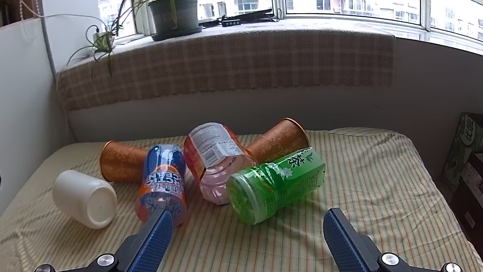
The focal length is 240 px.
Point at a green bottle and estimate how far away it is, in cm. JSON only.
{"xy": [262, 189], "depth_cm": 25.9}
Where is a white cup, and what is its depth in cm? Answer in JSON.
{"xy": [87, 198], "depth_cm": 25.5}
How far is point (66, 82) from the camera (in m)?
0.547
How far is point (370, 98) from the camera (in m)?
0.518
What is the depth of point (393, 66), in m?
0.467
